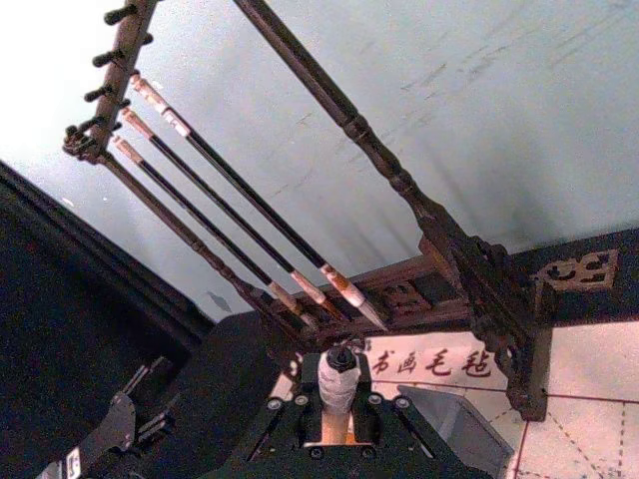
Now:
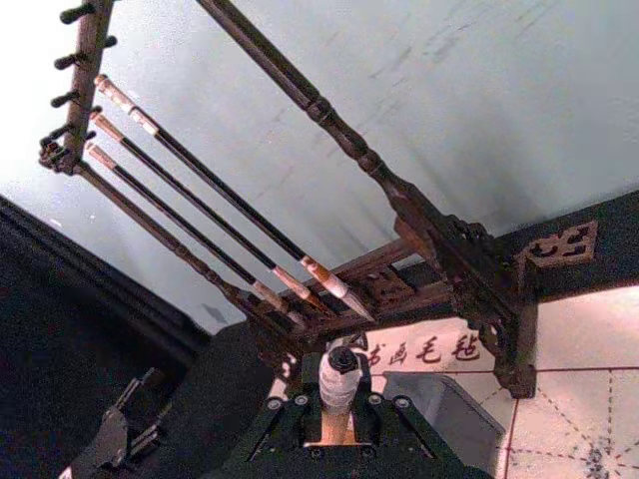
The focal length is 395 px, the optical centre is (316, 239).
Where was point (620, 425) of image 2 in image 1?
[631, 459]
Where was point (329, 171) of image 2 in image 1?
[350, 176]
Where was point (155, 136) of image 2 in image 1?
[186, 137]
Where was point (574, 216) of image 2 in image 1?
[594, 241]
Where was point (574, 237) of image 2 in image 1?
[593, 263]
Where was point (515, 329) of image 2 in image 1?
[530, 353]
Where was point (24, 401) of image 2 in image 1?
[29, 375]
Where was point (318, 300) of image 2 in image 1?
[332, 305]
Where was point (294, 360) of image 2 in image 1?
[301, 359]
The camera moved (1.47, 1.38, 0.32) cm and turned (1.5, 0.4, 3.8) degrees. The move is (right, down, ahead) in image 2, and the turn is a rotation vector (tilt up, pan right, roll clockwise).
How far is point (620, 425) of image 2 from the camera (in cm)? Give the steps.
Same point in image 1: (631, 459)
Lens distortion: small
With the camera's turn undone = (631, 459) rotated by (-1.5, -0.4, -3.8) degrees = (645, 450)
Parallax in x = 645 - 620 = 25 px
Pixels from centre = 645 - 316 = 329 px
Depth = (focal length * move right - pixels from centre * move ahead) / parallax = (395 * 1.47 - 329 * 0.32) / 25 = (580.65 - 105.28) / 25 = 475.37 / 25 = 19.0 cm
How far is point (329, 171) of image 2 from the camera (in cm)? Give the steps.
Same point in image 1: (350, 176)
Lens distortion: small
With the camera's turn undone = (350, 176) rotated by (-1.5, -0.4, -3.8) degrees = (343, 185)
Parallax in x = 343 - 329 = 14 px
Pixels from centre = 343 - 316 = 27 px
Depth = (focal length * move right - pixels from centre * move ahead) / parallax = (395 * 1.47 - 27 * 0.32) / 14 = (580.65 - 8.64) / 14 = 572.01 / 14 = 40.9 cm
